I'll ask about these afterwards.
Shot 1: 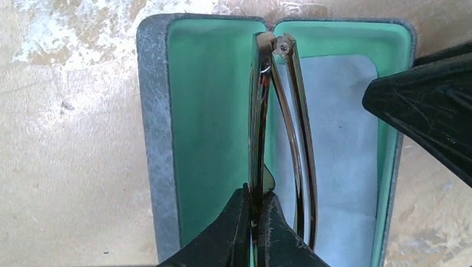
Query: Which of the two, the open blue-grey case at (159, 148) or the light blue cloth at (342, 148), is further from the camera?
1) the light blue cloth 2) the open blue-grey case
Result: 1
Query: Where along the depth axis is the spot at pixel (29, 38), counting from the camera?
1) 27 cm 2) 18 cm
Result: 2
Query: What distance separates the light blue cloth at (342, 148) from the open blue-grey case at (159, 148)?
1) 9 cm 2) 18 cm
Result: 1
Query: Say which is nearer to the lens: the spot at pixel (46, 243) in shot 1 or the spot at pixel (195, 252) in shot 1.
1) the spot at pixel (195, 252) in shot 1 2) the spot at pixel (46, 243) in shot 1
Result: 1
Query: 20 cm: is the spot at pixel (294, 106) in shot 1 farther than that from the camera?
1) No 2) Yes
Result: 1
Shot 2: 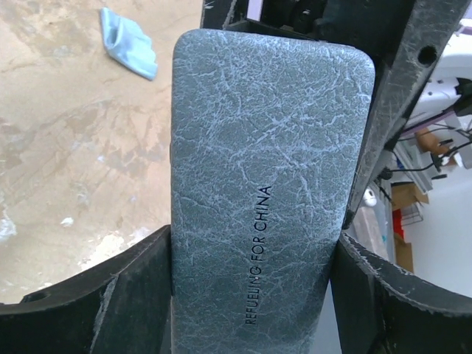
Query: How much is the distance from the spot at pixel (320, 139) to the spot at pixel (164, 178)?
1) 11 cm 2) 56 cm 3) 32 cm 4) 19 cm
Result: 3
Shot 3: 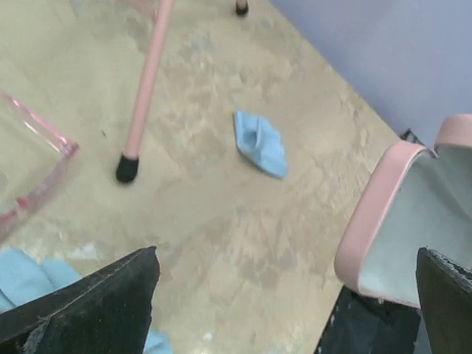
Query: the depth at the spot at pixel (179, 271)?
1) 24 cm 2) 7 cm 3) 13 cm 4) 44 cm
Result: 4
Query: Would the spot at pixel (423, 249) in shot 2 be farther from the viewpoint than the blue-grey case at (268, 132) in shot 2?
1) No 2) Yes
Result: 2
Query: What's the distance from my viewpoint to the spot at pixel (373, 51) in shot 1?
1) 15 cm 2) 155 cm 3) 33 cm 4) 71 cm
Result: 1
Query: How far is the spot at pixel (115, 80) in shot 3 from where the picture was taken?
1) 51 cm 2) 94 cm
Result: 1
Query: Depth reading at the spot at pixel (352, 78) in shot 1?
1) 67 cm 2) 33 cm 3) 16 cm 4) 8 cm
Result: 3
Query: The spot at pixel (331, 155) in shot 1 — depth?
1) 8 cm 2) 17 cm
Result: 2
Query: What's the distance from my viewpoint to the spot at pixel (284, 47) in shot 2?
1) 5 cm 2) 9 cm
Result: 2
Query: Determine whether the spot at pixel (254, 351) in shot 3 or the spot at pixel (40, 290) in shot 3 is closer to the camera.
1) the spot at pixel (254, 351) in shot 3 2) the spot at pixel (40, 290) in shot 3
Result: 2
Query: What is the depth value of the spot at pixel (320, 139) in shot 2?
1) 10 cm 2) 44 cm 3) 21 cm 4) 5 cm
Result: 1
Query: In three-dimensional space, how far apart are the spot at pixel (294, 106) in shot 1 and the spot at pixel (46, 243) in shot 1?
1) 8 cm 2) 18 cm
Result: 2
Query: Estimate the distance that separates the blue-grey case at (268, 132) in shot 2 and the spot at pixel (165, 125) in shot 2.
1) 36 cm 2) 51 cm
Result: 1
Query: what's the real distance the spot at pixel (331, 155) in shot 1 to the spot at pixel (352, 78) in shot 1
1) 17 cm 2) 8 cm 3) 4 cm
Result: 3
